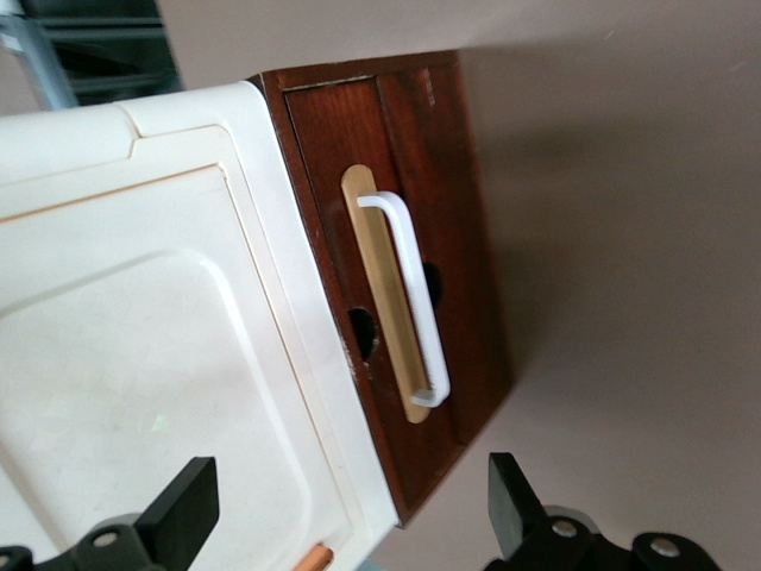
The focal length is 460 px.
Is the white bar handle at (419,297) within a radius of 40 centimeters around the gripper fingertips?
Yep.
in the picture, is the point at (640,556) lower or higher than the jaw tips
Lower.
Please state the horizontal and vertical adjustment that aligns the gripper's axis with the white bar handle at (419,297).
Right 3.7 centimeters / up 2.2 centimeters.
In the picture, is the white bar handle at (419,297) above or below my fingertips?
Above.
